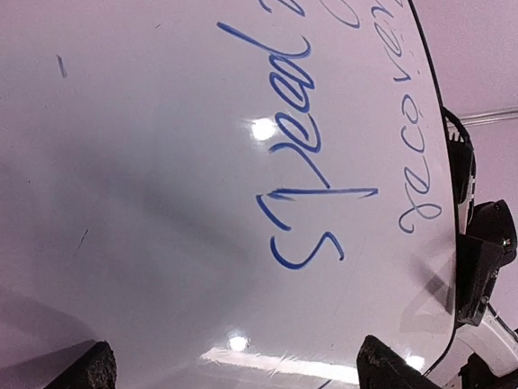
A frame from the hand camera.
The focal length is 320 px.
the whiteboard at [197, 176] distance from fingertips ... 0.068 m
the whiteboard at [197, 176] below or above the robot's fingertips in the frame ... above
